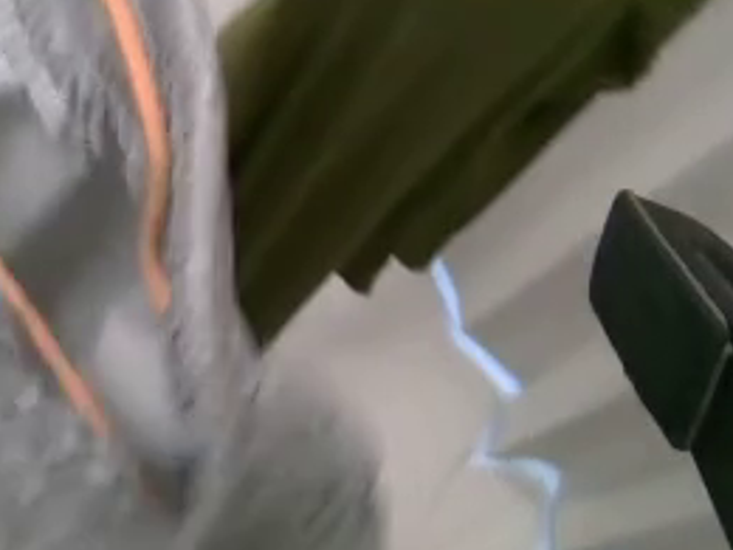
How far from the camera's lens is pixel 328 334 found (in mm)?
1456

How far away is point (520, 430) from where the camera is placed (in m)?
1.456

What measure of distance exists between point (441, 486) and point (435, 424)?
0.098 meters

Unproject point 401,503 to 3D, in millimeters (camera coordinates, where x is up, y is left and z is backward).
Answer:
(-334, -43, -1378)

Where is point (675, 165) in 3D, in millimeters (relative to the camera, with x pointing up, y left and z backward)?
(136, -366, -1197)

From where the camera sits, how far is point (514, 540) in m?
1.464

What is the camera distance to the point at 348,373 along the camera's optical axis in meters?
1.441

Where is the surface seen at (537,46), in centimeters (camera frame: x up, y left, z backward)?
(12.9, -9.2, -53.5)

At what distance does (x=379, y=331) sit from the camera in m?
1.508

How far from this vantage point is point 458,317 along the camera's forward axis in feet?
5.201

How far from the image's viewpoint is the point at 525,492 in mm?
1505

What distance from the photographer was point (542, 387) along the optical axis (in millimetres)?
1433

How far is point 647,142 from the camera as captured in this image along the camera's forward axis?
123.8 cm
